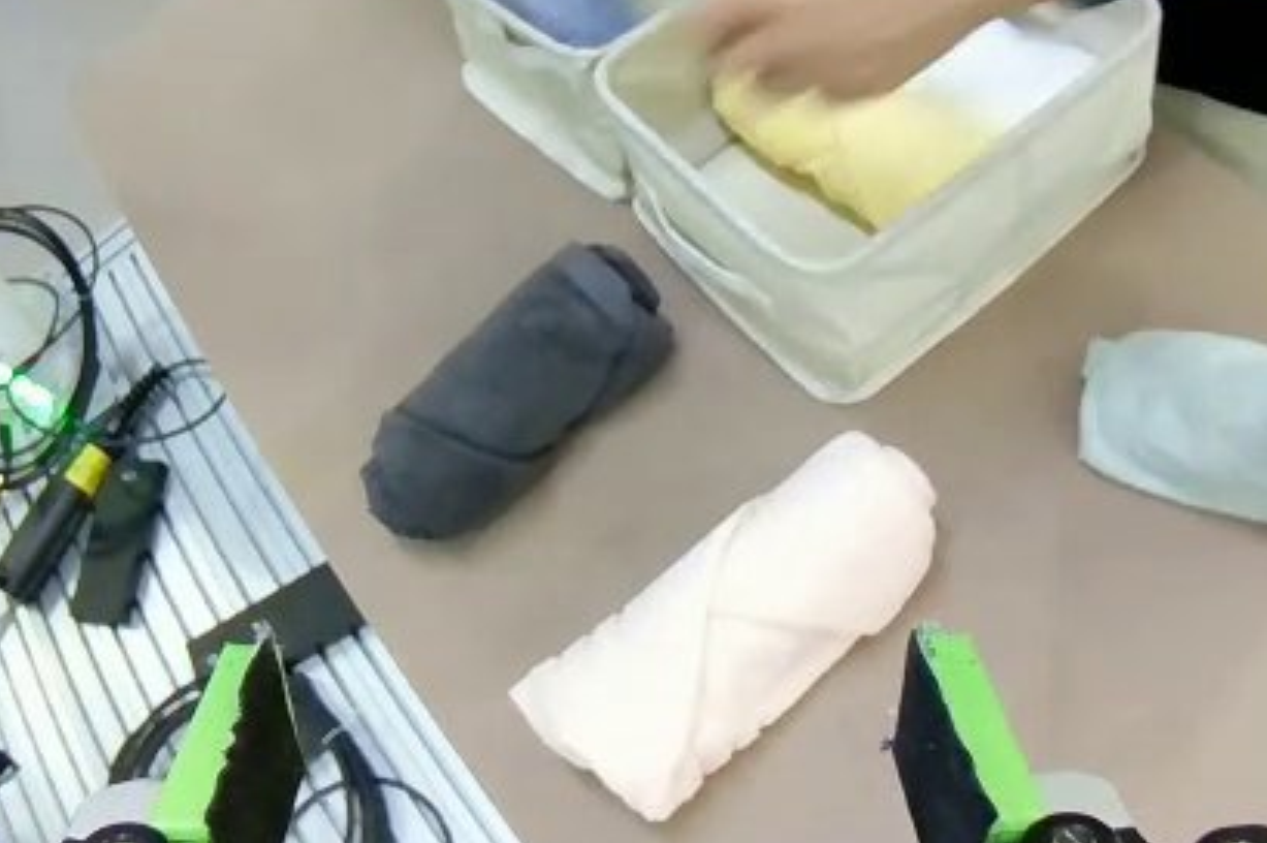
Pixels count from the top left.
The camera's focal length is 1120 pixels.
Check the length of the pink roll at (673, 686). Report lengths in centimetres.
Probably 22.0cm.

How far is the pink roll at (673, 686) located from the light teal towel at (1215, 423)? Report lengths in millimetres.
Approximately 295mm.

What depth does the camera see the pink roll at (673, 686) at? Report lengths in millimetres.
It's roughly 507mm from the lens.

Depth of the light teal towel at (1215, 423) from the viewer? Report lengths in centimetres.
I'd estimate 49.8cm.

